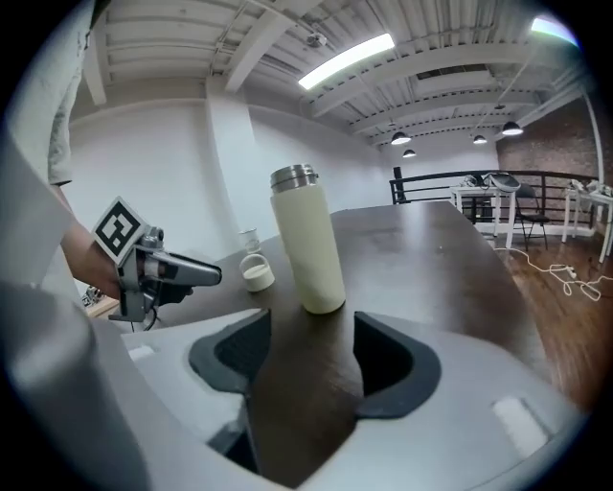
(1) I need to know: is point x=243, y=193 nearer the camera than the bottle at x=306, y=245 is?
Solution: no
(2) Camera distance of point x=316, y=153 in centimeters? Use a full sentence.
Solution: As far as I can tell, point x=316, y=153 is 266 centimetres from the camera.
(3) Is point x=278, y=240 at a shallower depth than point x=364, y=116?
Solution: yes
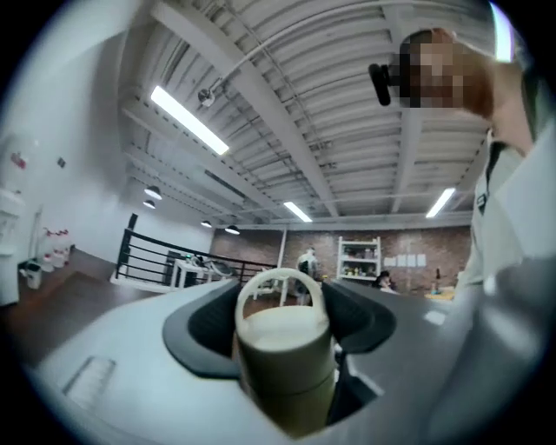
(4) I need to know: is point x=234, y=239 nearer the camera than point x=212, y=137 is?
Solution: no
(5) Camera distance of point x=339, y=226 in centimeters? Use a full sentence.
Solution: As far as I can tell, point x=339, y=226 is 380 centimetres from the camera.
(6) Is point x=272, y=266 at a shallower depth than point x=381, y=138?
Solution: no
